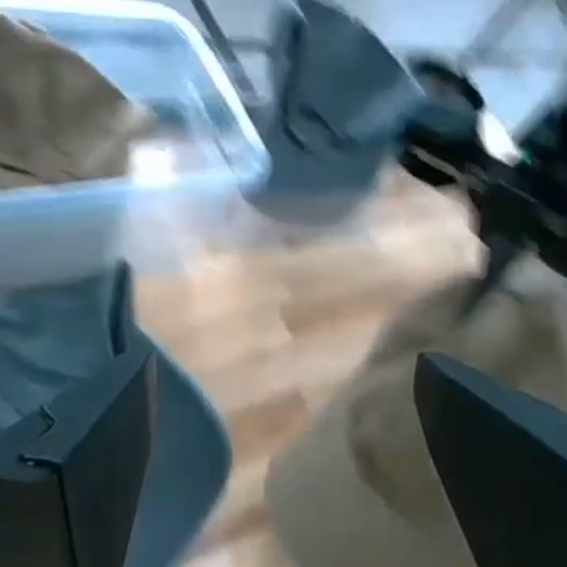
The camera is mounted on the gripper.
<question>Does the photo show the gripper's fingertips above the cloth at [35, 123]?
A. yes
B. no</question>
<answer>B. no</answer>
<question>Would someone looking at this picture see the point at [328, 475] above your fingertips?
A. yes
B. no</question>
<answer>B. no</answer>
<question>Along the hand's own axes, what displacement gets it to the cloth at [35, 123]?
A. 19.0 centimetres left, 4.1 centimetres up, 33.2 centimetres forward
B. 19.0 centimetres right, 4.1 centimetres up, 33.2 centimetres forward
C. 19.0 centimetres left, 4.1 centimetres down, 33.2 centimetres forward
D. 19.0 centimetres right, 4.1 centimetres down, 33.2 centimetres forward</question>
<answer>A. 19.0 centimetres left, 4.1 centimetres up, 33.2 centimetres forward</answer>
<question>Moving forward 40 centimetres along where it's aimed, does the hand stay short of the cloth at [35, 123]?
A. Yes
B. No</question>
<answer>B. No</answer>
